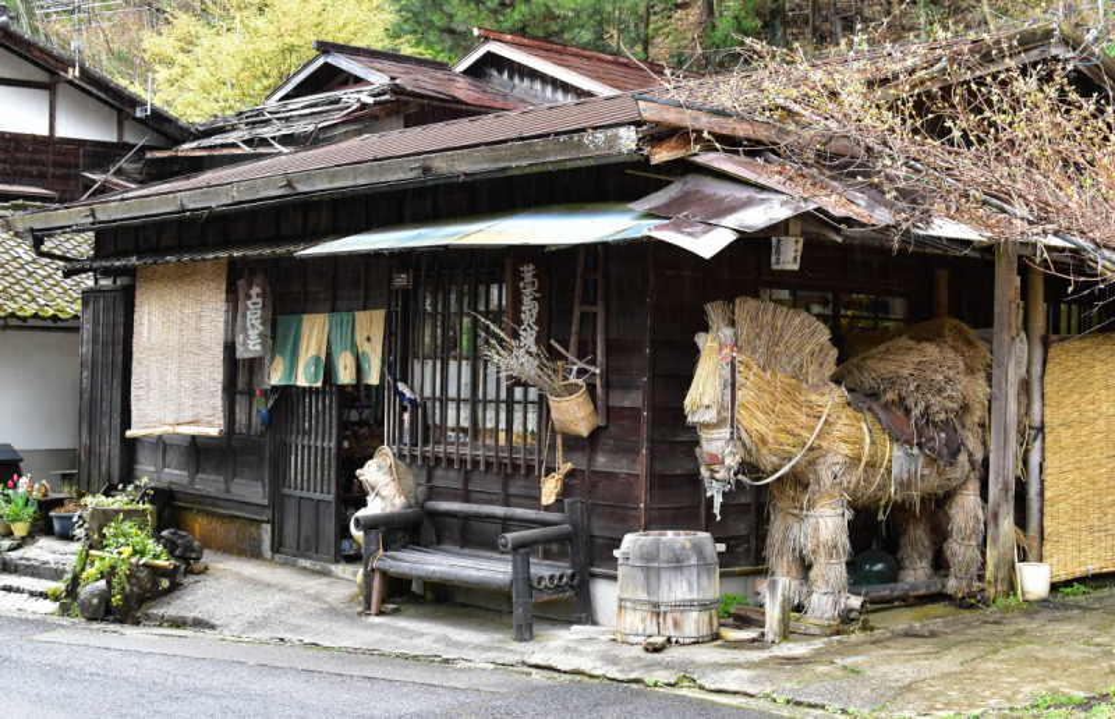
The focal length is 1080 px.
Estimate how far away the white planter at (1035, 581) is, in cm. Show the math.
Endpoints: (1033, 561), (1033, 600)
True span ≈ 34.9 cm
Span in pixels = 600 - 561 = 39 px
Distance = focal length * true span / span in pixels = 1080 * 34.9 / 39 = 966.5 cm
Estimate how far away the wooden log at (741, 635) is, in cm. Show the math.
Endpoints: (719, 634), (764, 636)
True span ≈ 35.5 cm
Span in pixels = sqrt((764 - 719)^2 + (636 - 634)^2) = 45 px
Distance = focal length * true span / span in pixels = 1080 * 35.5 / 45 = 852.0 cm
